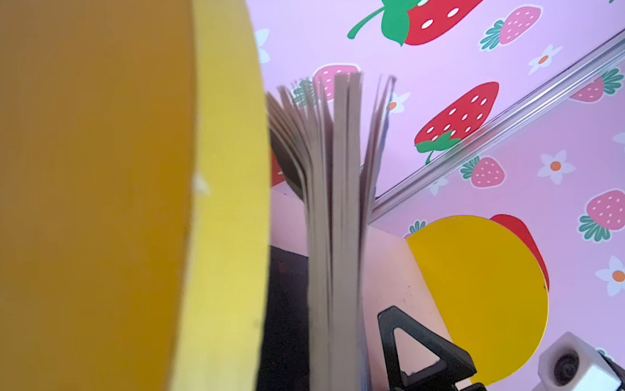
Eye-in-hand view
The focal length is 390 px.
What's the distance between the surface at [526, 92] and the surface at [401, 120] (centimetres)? It's about 28.8 cm.
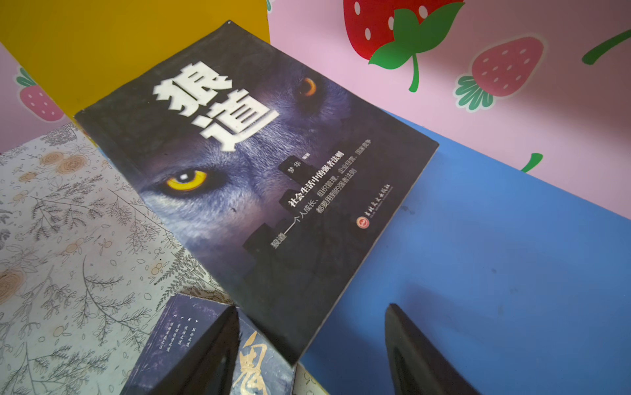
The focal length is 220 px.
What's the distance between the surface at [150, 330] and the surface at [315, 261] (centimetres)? It's about 23.6 cm.
